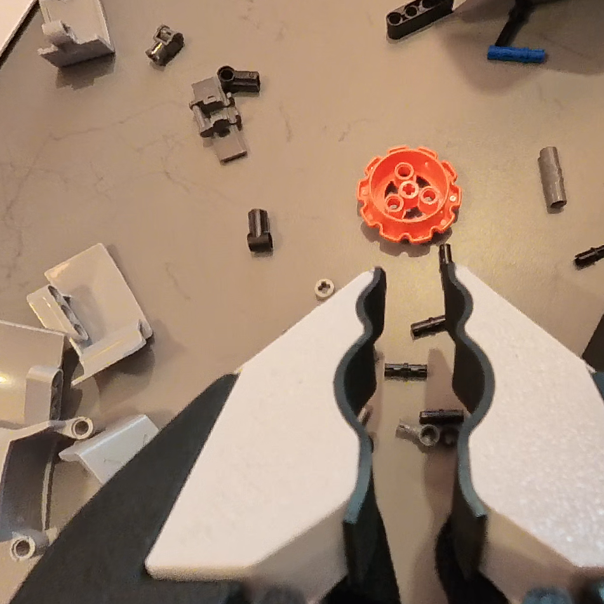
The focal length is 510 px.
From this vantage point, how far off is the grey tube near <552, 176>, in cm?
19 centimeters
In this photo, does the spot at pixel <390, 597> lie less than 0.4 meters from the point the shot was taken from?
Yep
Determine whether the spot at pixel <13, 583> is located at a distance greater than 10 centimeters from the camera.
Yep
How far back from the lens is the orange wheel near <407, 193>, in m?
0.20 meters
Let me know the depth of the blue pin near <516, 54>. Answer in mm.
205 millimeters
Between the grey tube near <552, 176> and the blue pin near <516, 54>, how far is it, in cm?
6 centimeters
